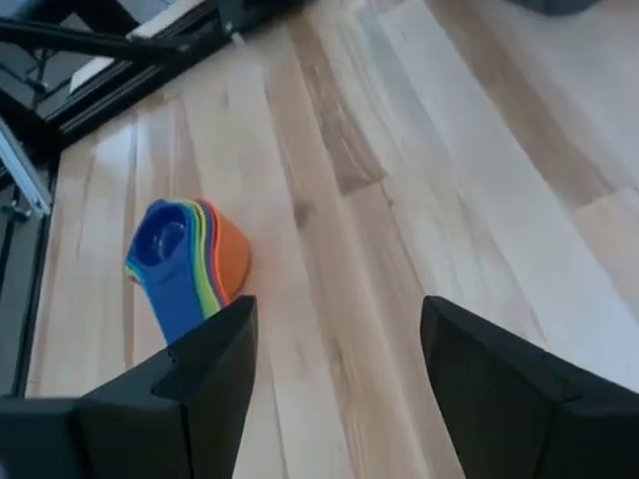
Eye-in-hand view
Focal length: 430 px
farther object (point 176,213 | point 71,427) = point 176,213
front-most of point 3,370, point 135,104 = point 3,370
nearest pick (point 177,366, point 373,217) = point 177,366
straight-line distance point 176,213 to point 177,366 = 27.0 cm
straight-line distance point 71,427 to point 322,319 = 27.4 cm
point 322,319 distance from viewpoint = 30.2 cm
